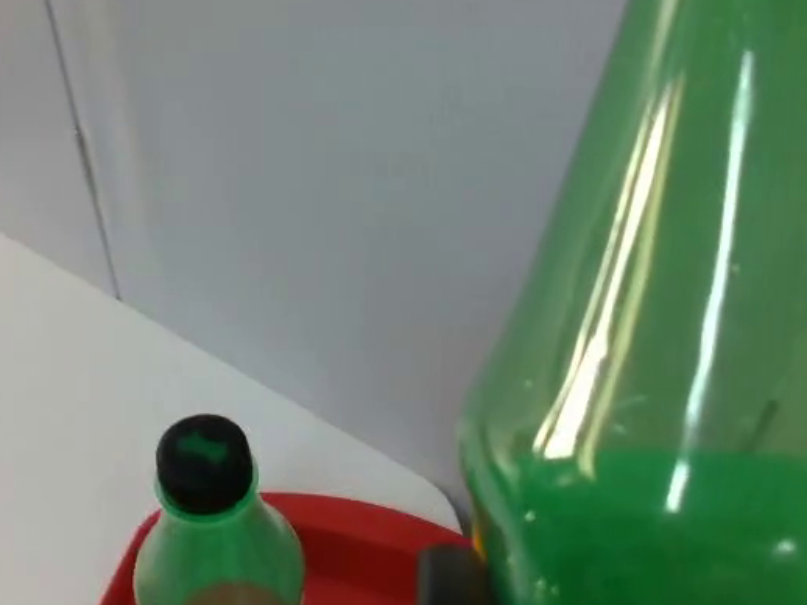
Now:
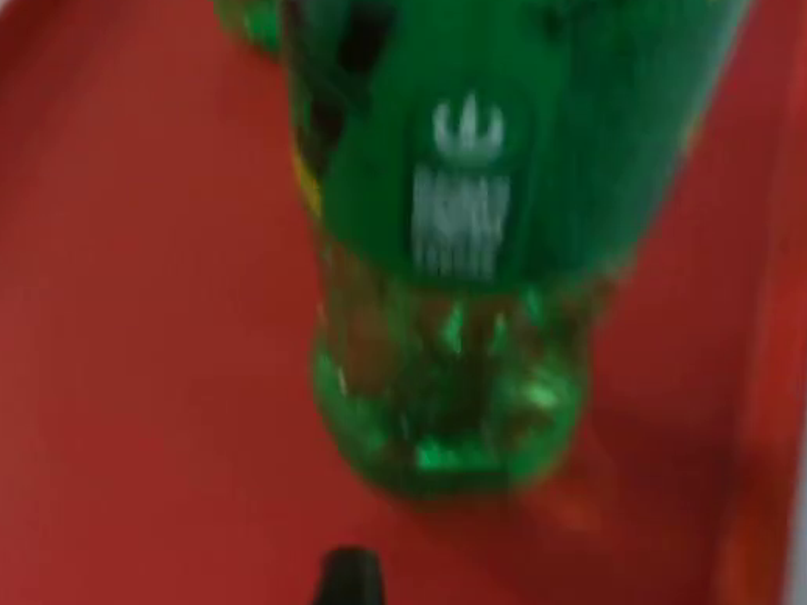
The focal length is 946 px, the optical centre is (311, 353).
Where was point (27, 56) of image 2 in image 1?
out of view
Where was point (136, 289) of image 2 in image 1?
out of view
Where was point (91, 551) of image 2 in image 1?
out of view
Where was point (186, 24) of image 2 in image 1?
out of view
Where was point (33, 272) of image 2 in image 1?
out of view
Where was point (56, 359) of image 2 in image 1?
out of view
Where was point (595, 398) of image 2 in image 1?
out of view
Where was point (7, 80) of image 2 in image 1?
out of view
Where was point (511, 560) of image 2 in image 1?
out of view
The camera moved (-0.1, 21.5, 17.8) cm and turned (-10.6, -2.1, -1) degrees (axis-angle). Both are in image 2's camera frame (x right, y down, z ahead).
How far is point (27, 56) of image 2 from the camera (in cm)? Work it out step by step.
Match in image 1: out of view, so can't triangulate
Depth ≈ 31.1 cm
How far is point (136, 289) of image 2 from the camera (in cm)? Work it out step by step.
Match in image 1: out of view, so can't triangulate
Depth ≈ 26.2 cm
